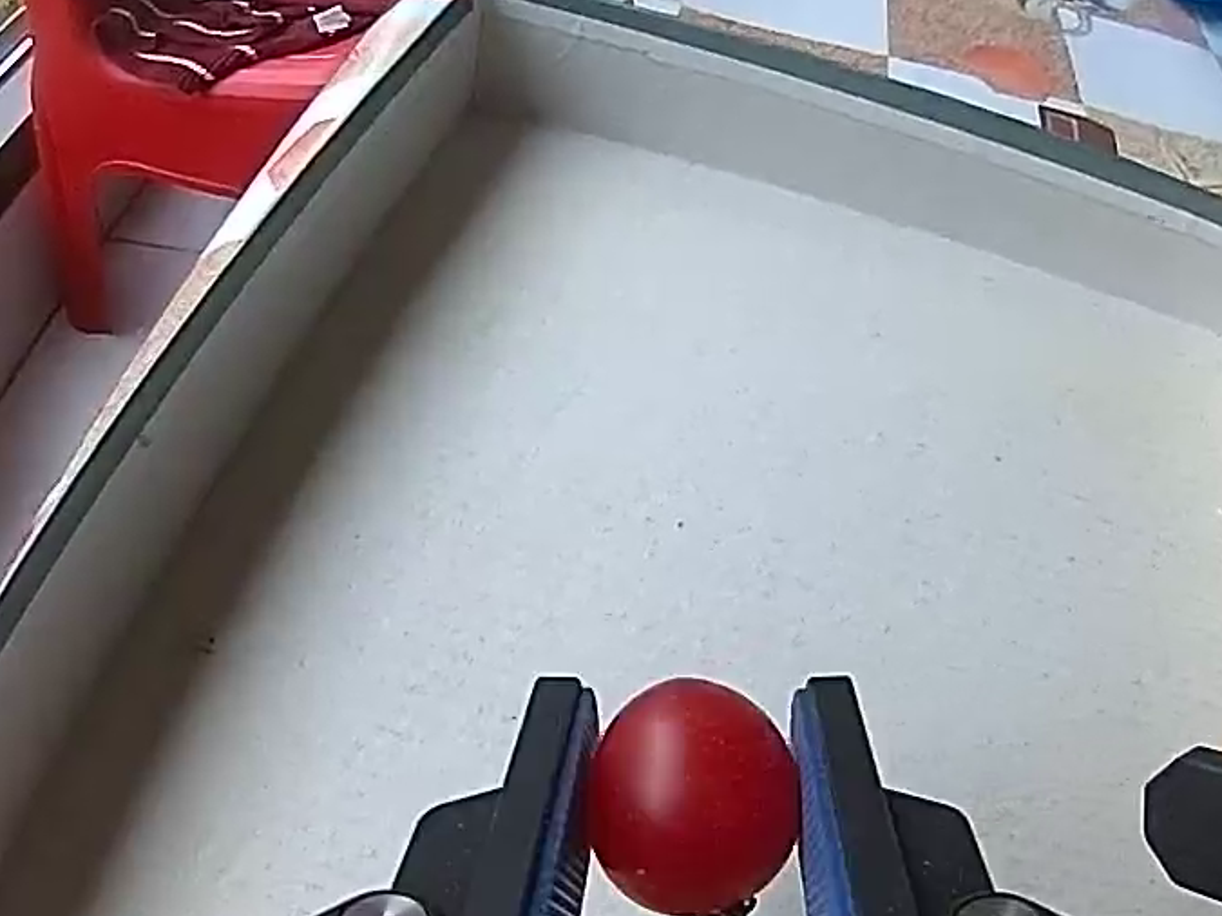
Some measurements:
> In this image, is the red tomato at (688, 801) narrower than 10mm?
No.
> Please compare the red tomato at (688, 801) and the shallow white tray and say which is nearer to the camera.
The red tomato, it seems.
